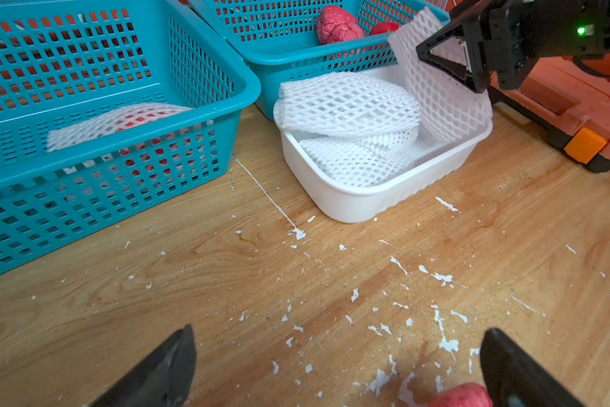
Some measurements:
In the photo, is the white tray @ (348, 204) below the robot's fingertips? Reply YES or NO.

NO.

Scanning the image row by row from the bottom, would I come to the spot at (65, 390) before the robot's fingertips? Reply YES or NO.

YES.

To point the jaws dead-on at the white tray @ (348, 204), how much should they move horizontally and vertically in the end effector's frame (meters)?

The gripper should go 0.008 m right and 0.050 m down.

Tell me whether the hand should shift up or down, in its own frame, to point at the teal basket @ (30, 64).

You'd move up.

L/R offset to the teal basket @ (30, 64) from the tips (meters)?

Something like 0.334 m left.

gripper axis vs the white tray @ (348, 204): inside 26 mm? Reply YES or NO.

NO

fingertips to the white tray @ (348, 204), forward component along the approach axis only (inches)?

6.4 in from the fingertips.

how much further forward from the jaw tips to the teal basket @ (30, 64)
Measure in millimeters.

267 mm in the pointing direction.

